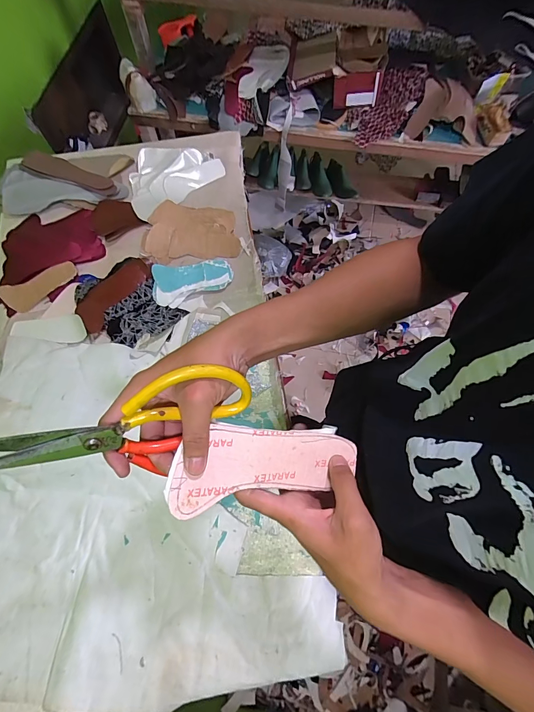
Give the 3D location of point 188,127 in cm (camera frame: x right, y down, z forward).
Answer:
(-26.1, -76.5, 115.2)

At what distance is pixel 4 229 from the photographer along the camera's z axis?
84.2cm

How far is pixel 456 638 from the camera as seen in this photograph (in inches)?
10.54

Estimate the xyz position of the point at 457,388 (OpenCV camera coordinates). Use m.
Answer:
(0.149, 0.025, 0.270)

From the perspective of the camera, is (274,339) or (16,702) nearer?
(274,339)

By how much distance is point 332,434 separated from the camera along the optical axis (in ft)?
1.034

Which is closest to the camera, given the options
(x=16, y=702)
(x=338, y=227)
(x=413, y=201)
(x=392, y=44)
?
(x=16, y=702)

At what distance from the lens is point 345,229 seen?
5.697 ft

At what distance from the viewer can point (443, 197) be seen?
4.870ft

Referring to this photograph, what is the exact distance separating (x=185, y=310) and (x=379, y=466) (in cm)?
55.7

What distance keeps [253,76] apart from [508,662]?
1363 millimetres

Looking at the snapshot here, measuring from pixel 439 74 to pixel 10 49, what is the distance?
52.16 inches

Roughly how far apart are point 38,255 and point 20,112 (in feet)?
2.295

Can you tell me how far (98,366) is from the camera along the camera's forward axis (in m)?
0.713

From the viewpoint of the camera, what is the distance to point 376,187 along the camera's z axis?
4.946ft

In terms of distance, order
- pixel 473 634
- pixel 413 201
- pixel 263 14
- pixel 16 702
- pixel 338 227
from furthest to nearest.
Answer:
pixel 338 227
pixel 413 201
pixel 263 14
pixel 16 702
pixel 473 634

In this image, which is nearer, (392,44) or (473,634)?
(473,634)

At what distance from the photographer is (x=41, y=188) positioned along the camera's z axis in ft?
2.688

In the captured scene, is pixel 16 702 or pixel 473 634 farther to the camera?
pixel 16 702

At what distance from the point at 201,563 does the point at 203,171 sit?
869 millimetres

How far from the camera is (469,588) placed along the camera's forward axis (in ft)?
0.943

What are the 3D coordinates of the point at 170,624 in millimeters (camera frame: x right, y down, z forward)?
(-160, 446, 572)

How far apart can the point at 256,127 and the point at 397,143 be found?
45.2 cm
